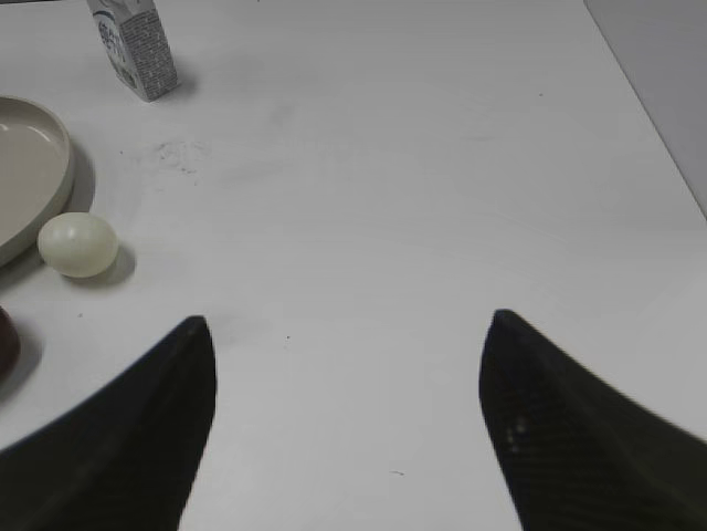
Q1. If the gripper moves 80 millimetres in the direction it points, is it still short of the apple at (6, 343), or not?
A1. yep

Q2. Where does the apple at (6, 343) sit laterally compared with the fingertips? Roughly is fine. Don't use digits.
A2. two hundred eighteen millimetres left

